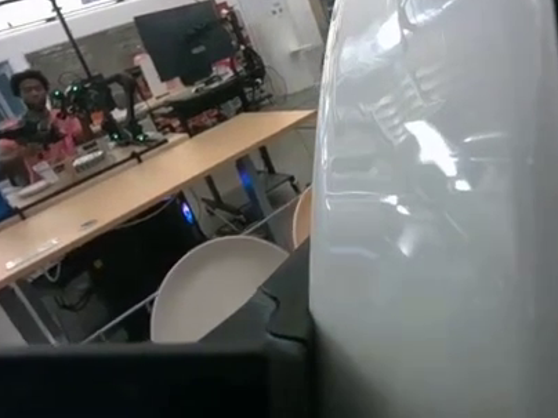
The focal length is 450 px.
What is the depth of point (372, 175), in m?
0.072
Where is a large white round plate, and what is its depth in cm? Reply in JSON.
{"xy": [217, 277], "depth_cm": 53.3}
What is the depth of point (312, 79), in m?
5.752
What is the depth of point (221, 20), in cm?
309.2
